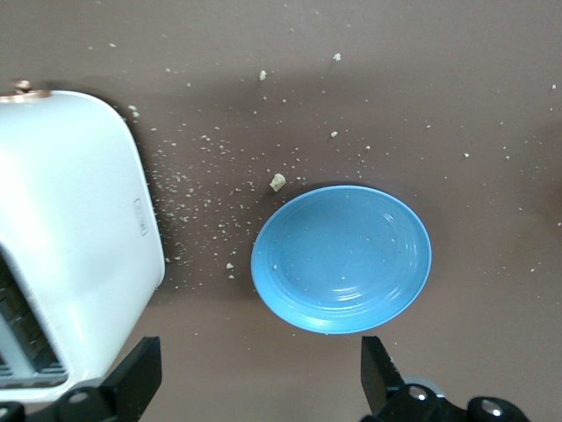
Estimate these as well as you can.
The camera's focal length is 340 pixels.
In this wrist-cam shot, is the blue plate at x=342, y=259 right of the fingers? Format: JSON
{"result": true}
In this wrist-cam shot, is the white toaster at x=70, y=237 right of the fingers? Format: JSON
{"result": false}
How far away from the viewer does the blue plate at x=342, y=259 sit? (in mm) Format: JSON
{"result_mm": 392}
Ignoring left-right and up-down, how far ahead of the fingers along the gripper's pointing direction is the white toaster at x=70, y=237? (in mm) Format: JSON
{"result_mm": 69}
